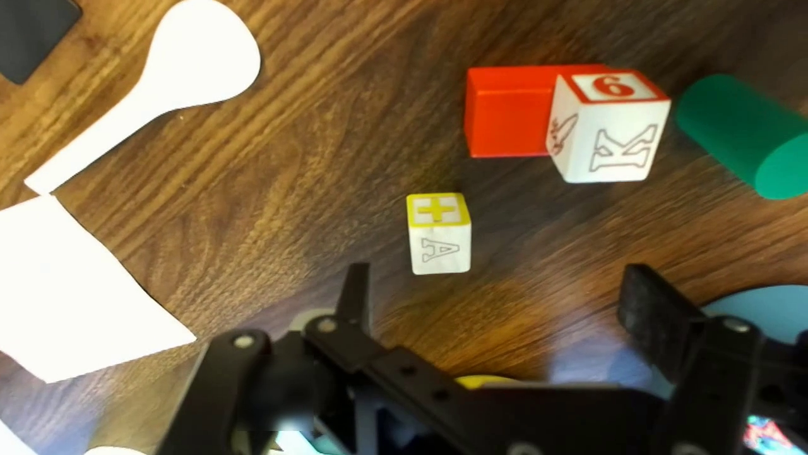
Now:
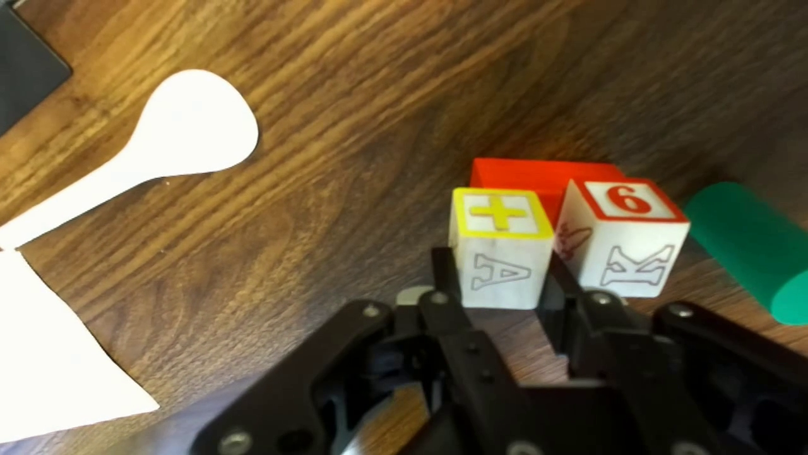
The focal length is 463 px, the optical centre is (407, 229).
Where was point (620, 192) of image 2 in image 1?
[605, 81]
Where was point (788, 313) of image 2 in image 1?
[772, 187]
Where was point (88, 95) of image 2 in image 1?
[99, 34]
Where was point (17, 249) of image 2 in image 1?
[52, 193]
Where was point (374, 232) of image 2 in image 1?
[378, 153]
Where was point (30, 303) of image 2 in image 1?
[69, 245]
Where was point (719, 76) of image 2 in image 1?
out of view
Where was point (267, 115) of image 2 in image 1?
[267, 41]
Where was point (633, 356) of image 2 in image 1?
on the gripper
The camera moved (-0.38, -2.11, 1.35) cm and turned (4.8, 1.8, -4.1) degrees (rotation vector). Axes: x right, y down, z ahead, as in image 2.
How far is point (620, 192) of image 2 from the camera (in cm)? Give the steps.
In image 1: (605, 81)
Lens distortion: small
Without the rotation = (605, 81) rotated by (-4.8, -1.8, 4.1) degrees = (592, 138)
Disparity in y = 138 - 192 = -54 px
Pixels from centre = 138 - 229 = -91 px
Depth = (focal length · move down - pixels from centre · move ahead) / disparity = (463 · (-2.11) - (-91) · 1.35) / (-54) = (-976.93 - (-122.85)) / (-54) = -854.08 / (-54) = 15.8 cm
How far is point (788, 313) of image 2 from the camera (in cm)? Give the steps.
In image 1: (772, 187)
Lens distortion: small
Without the rotation = (772, 187) rotated by (-4.8, -1.8, 4.1) degrees = (749, 251)
Disparity in y = 251 - 313 = -62 px
Pixels from centre = 251 - 229 = 22 px
Depth = (focal length · move down - pixels from centre · move ahead) / disparity = (463 · (-2.11) - 22 · 1.35) / (-62) = (-976.93 - 29.7) / (-62) = -1006.63 / (-62) = 16.2 cm
